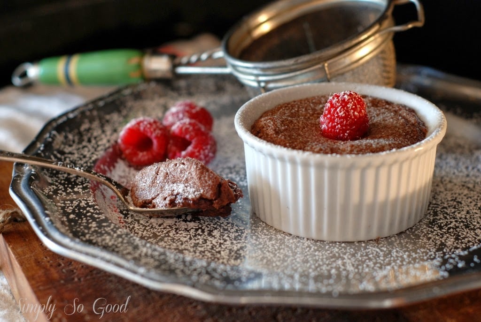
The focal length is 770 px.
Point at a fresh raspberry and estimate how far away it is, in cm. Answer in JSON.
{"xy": [143, 141], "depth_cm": 38.8}
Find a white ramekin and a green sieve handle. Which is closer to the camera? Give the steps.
White ramekin: pixel (338, 176), depth ≈ 30.2 cm
Green sieve handle: pixel (84, 69), depth ≈ 46.7 cm
Depths: 30.2 < 46.7
Answer: white ramekin
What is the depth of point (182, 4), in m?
0.590
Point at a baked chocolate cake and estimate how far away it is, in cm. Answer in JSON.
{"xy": [312, 138], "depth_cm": 32.0}
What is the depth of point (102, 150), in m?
0.386
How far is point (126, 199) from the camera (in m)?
0.340
